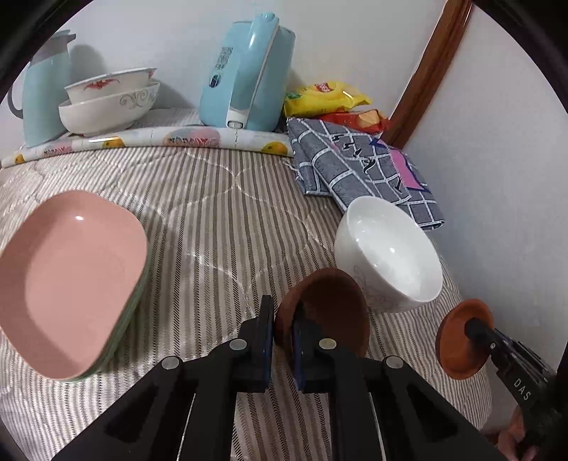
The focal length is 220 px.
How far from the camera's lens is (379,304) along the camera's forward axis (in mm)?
161

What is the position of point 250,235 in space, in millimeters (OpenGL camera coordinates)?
(-29, 11, -211)

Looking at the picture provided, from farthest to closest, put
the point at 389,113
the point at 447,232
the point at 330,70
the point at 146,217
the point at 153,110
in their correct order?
the point at 389,113 → the point at 447,232 → the point at 330,70 → the point at 153,110 → the point at 146,217

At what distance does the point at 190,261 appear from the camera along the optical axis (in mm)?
173

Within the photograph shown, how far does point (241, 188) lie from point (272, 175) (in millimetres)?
56

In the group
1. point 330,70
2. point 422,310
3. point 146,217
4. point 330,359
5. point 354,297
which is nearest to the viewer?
point 330,359

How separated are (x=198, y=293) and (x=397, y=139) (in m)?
0.633

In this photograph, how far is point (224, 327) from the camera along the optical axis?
5.91 inches

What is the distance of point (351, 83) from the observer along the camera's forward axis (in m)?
0.401

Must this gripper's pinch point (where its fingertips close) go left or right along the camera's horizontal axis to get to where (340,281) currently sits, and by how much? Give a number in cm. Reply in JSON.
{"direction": "right", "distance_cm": 3.6}

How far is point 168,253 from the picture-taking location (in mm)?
170

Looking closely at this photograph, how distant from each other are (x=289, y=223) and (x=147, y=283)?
15.4cm

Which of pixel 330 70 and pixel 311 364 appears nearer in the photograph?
pixel 311 364

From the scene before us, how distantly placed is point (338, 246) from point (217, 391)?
0.153m

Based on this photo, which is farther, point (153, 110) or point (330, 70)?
point (330, 70)

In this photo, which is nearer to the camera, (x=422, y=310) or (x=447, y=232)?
(x=422, y=310)

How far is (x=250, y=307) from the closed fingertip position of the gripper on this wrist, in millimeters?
45

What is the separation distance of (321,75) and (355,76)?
0.092 meters

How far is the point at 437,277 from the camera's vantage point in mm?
175

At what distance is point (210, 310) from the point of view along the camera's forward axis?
6.11 inches

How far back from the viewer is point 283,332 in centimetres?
9.7

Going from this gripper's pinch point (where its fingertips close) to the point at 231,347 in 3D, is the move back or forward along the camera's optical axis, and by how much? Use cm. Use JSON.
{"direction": "back", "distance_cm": 5.4}

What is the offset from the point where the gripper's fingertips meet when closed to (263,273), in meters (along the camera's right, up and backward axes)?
(-0.015, 0.011, -0.058)

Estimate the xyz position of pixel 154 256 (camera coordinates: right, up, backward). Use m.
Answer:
(-0.108, -0.009, -0.164)

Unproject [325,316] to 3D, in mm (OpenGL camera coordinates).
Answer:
(29, -47, -137)

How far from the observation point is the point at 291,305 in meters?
0.103

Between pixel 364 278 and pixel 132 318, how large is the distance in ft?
0.582
